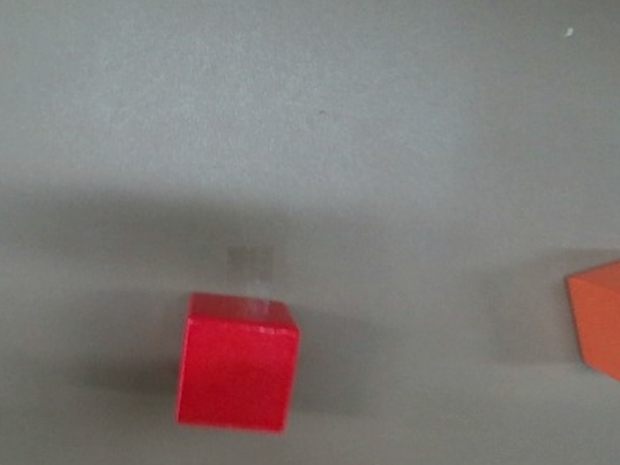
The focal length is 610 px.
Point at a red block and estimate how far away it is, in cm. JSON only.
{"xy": [242, 341], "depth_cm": 25.3}
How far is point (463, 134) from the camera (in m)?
0.30
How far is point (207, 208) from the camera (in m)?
0.30
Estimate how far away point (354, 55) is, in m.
0.29
